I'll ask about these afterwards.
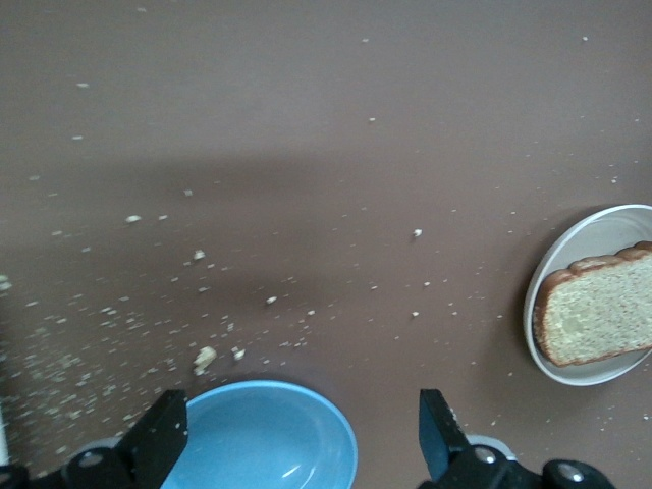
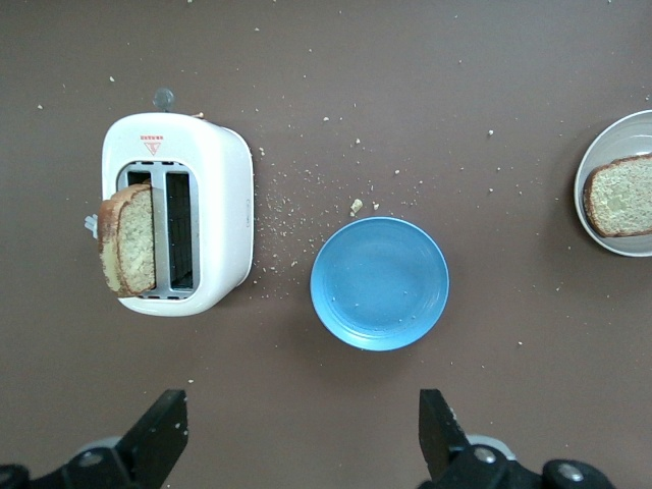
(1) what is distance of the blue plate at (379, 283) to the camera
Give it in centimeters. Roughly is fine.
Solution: 58 cm
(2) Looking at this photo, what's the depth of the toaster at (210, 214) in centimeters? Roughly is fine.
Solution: 42 cm
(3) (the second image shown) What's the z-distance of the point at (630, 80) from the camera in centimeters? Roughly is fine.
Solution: 53 cm
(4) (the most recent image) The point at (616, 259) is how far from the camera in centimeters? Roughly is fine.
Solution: 57 cm
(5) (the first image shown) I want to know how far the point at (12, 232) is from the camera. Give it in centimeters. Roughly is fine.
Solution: 28 cm
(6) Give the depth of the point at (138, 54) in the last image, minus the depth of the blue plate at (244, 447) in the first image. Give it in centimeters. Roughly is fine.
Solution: 18 cm
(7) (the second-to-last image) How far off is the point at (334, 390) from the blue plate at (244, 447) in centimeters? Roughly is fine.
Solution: 10 cm
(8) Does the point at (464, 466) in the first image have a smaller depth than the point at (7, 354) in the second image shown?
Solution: yes
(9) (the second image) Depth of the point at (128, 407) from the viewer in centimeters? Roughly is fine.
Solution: 64 cm
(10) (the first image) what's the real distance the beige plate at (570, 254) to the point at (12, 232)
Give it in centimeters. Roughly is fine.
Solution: 48 cm
